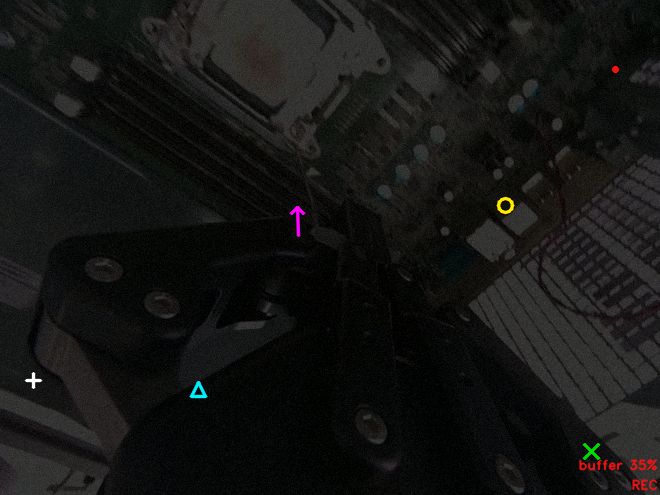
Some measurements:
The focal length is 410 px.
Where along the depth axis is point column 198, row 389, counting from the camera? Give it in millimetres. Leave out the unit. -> 64
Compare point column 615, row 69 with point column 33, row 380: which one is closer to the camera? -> point column 33, row 380
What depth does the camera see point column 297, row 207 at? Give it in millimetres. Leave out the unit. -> 241
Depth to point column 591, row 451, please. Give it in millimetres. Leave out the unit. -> 82
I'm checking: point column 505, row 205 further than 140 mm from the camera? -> yep
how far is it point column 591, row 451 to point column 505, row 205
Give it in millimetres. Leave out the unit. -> 160
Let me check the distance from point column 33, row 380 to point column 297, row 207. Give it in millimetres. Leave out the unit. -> 175
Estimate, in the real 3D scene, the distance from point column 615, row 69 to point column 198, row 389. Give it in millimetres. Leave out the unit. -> 249
